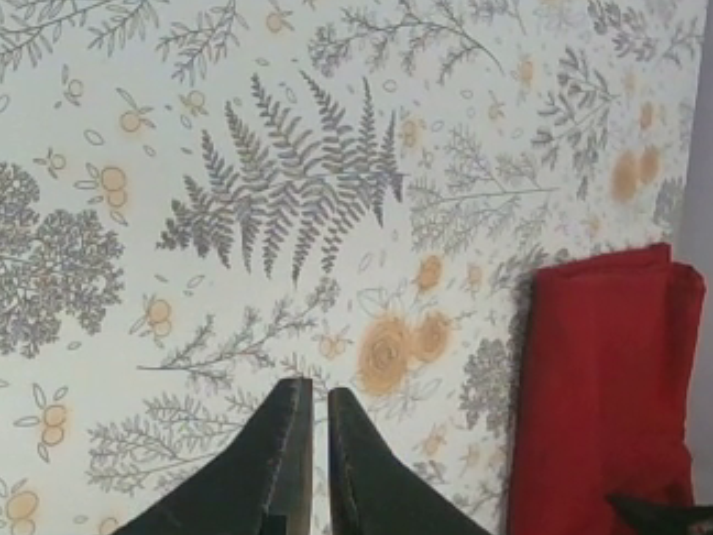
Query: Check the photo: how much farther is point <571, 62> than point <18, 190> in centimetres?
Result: 27
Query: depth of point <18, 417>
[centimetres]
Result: 32
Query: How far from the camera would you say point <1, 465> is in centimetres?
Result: 32
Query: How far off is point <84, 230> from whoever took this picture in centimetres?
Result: 33
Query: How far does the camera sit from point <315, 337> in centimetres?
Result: 43
